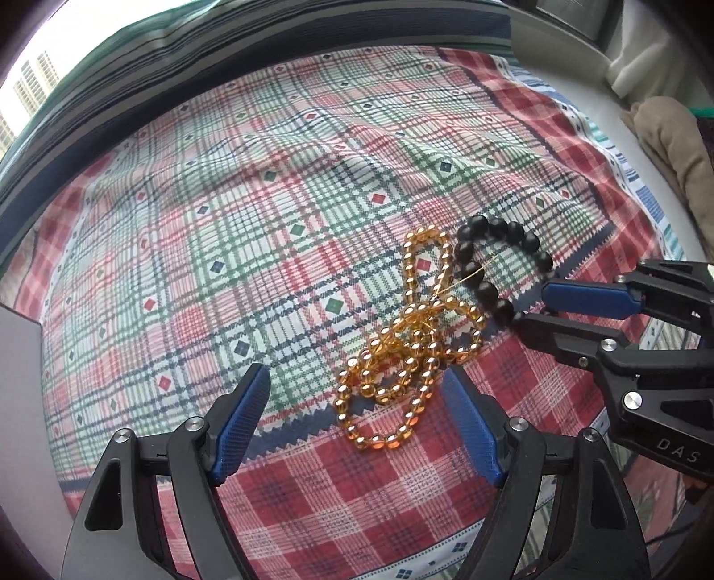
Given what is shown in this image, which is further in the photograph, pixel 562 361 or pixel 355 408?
pixel 355 408

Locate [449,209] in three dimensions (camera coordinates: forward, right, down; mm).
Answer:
(159, 59, -54)

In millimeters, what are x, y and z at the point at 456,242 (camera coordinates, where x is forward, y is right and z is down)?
(149, 58, -30)

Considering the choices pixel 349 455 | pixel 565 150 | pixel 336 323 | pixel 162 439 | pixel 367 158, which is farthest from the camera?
pixel 565 150

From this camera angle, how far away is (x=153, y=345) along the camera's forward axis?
0.424 feet

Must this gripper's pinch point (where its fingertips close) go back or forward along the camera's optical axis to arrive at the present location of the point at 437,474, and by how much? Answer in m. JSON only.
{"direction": "back", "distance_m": 0.023}

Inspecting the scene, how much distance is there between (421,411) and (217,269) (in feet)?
0.44

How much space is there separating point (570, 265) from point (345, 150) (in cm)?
17.6

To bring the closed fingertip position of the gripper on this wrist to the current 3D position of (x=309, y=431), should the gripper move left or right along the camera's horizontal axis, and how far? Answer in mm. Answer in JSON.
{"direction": "left", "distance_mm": 21}

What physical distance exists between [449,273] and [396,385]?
0.06m

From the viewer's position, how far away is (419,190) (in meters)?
0.16

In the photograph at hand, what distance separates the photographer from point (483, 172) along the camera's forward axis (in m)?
0.16

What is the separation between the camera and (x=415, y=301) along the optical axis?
0.442ft

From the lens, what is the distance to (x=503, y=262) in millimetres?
145

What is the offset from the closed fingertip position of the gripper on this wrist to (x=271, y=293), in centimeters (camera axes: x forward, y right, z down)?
(1.0, -4.3, -3.6)

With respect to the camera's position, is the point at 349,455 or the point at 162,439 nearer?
the point at 162,439

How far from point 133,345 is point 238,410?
4.34 inches

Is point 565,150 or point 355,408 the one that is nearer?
point 355,408

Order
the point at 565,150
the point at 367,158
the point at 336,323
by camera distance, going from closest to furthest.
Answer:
1. the point at 336,323
2. the point at 367,158
3. the point at 565,150

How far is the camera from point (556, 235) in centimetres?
15.2

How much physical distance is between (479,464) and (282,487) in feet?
0.30

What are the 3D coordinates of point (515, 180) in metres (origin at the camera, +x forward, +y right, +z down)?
(0.164, 0.117, -0.085)

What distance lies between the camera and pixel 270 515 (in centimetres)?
10.0

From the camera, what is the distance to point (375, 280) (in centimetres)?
14.2

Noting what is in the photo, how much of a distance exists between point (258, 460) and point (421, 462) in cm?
7.8

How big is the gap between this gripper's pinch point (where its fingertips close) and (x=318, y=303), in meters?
0.04

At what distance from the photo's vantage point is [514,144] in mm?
186
